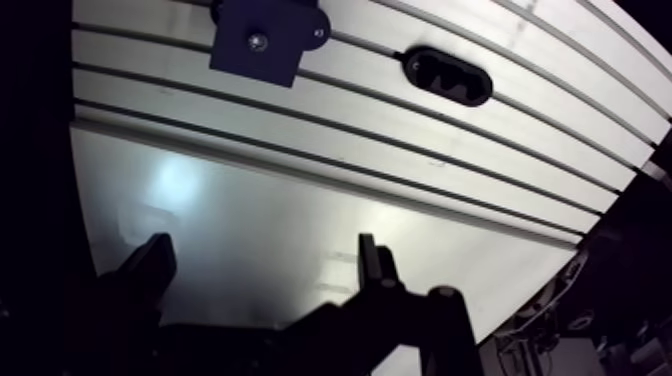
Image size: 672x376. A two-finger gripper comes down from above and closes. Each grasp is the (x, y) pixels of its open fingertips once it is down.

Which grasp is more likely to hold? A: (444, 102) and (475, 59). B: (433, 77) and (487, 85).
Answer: A

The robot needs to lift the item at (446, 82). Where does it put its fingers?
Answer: [[447, 105], [470, 54]]

